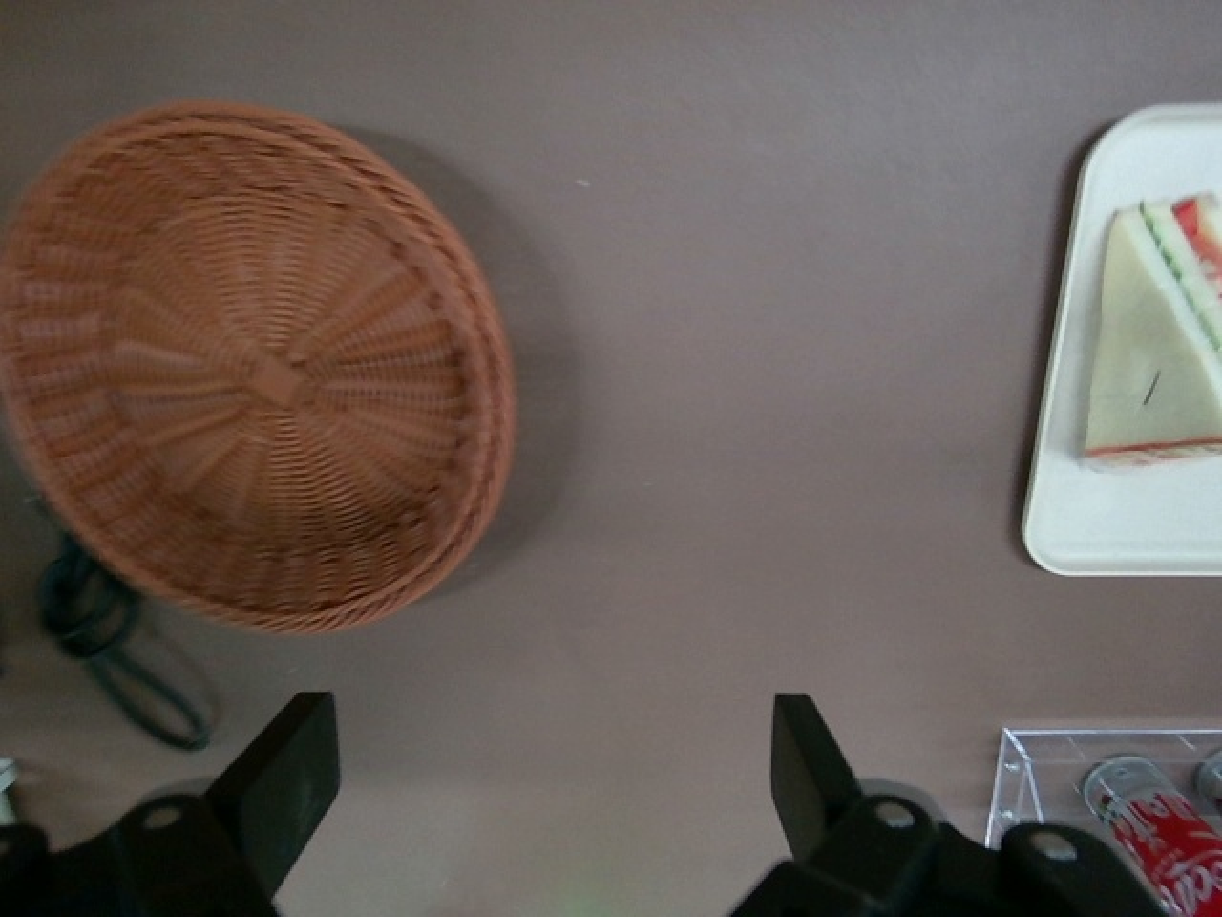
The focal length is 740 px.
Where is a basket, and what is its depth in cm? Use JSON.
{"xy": [256, 373], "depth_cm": 44.1}
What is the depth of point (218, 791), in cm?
11.4
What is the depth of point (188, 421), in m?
0.455
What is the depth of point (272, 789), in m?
0.121
